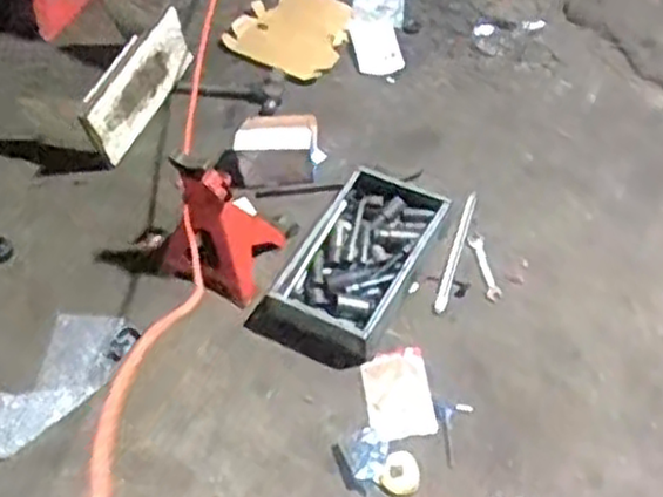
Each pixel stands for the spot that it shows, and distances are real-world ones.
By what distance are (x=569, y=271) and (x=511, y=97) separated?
461 millimetres

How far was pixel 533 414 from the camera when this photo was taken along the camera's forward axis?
1.517 meters

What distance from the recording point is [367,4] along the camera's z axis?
204.5cm

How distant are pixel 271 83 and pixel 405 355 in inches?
26.12

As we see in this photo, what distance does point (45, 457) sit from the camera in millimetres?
1472

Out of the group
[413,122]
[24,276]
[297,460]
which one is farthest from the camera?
[413,122]

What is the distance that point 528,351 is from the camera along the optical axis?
156.5 centimetres

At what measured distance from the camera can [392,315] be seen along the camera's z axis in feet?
5.069

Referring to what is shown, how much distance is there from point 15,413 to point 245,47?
0.873 meters

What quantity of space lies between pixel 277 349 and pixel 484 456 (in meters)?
0.398

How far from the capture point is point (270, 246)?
5.247 ft

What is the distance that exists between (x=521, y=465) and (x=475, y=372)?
0.187 m

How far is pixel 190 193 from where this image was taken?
1559mm

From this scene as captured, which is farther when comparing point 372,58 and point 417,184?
point 372,58

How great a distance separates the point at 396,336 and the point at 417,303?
81 mm

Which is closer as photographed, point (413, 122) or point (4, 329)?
point (4, 329)

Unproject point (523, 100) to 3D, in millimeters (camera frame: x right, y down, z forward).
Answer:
(419, -323, 1875)

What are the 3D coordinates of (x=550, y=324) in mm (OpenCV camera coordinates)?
(405, 140, 1586)

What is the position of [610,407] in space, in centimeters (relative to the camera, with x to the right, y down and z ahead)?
(49.5, 28.2, 152.2)

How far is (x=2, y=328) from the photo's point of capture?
1.539m

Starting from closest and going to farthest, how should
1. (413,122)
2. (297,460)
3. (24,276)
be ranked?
1. (297,460)
2. (24,276)
3. (413,122)

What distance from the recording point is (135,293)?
5.240ft
